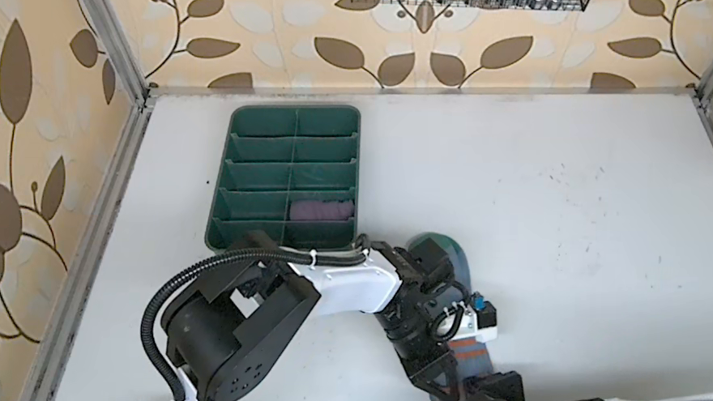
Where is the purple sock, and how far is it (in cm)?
(299, 209), 98.0 cm
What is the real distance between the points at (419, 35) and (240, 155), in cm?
41.0
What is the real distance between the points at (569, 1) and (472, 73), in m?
0.356
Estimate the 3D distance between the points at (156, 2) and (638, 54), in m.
0.933
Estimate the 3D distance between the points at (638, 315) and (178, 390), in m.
0.699
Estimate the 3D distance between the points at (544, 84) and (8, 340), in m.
1.046
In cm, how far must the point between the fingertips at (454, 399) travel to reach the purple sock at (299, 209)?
37.7
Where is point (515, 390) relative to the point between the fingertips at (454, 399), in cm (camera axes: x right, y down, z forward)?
6.8, -4.4, -7.6
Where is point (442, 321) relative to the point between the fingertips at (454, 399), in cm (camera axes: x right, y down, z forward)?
-2.0, -11.9, -3.1
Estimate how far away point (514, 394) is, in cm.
75.5
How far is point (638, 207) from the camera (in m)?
1.062
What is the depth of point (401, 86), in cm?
125.1
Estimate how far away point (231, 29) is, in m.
1.138
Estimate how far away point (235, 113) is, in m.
1.078
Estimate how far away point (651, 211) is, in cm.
103.8
